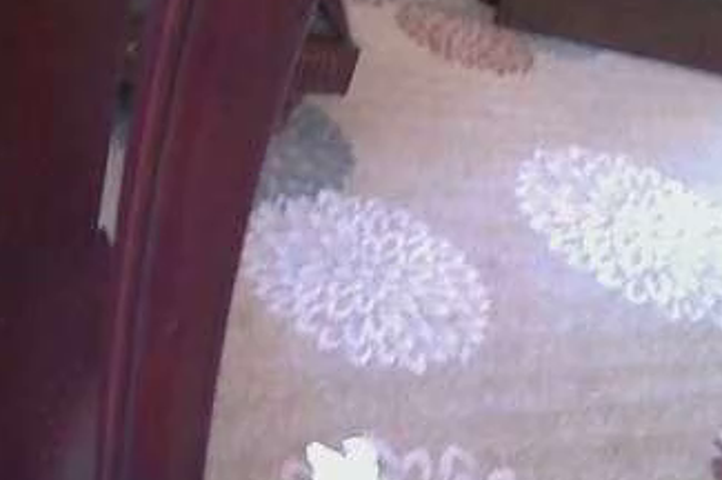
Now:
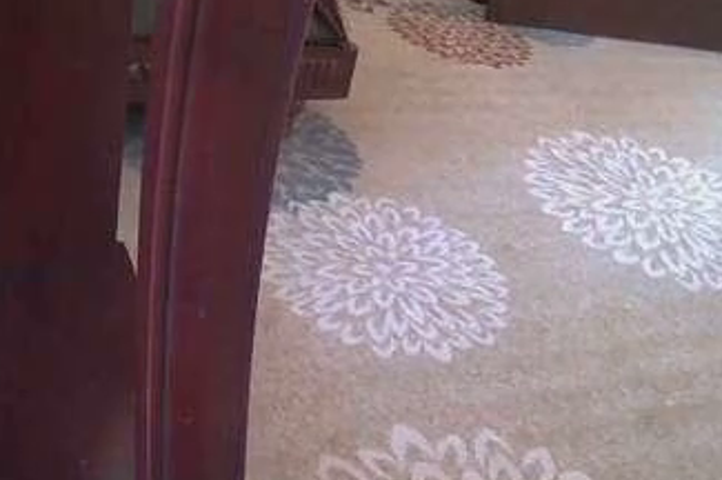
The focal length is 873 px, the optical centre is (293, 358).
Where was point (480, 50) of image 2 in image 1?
[485, 54]
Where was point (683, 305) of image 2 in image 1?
[660, 334]
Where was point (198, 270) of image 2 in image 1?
[170, 282]
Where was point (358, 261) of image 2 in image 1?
[342, 263]
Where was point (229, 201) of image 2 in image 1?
[206, 216]
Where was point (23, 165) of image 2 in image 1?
[7, 144]
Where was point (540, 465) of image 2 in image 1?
out of view
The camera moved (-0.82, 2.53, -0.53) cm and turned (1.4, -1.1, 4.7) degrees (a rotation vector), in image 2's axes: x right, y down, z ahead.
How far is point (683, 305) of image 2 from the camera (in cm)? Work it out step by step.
In image 1: (660, 334)
Lens distortion: small
Corrected for the turn = (660, 334) rotated by (-1.4, 1.1, -4.7) degrees = (677, 324)
Parallax in y = 324 - 305 = 19 px
Pixels from centre = 324 - 358 = -34 px
Depth = (focal length × move down - pixels from centre × move ahead) / parallax = (873 × 2.53 - (-34) × (-0.53)) / 19 = (2208.69 - 18.02) / 19 = 2190.67 / 19 = 115.3 cm
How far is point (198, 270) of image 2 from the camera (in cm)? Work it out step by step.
In image 1: (170, 282)
Lens distortion: small
Corrected for the turn = (170, 282) rotated by (-1.4, 1.1, -4.7) degrees = (182, 313)
Parallax in y = 313 - 270 = 43 px
Pixels from centre = 313 - 358 = -45 px
Depth = (focal length × move down - pixels from centre × move ahead) / parallax = (873 × 2.53 - (-45) × (-0.53)) / 43 = (2208.69 - 23.85) / 43 = 2184.84 / 43 = 50.8 cm
